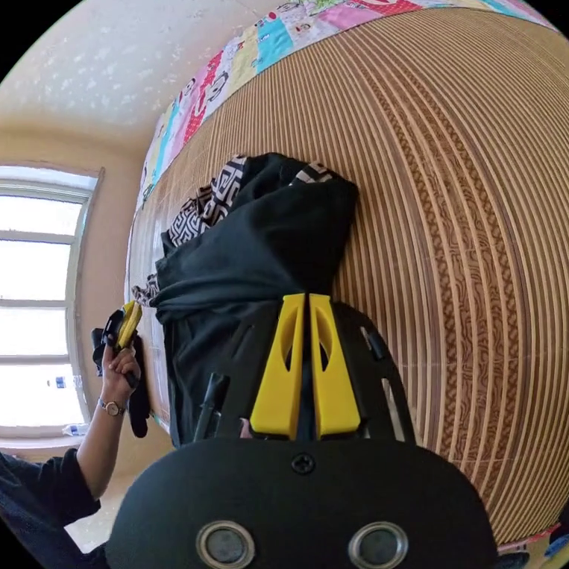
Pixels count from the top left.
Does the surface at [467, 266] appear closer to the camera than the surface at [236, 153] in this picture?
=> Yes.
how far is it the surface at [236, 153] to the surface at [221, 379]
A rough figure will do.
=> 390 mm
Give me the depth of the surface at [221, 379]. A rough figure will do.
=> The surface at [221, 379] sits about 71 mm away.
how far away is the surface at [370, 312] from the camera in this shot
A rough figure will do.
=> About 170 mm from the camera.
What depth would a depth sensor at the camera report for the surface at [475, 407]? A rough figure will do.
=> It's about 100 mm away.
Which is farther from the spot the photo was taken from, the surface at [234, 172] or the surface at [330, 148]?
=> I'd go with the surface at [234, 172].
